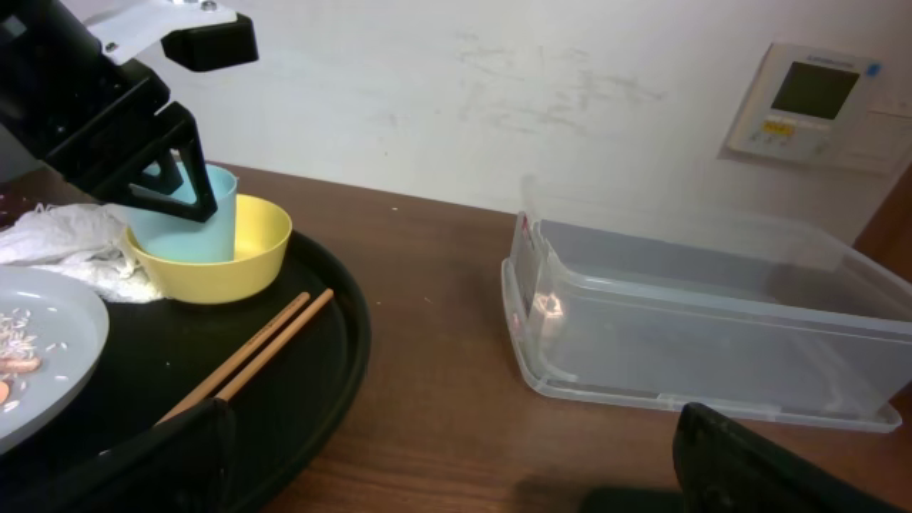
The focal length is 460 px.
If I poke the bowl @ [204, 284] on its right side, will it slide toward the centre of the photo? no
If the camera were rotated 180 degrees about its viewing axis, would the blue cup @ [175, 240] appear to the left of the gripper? no
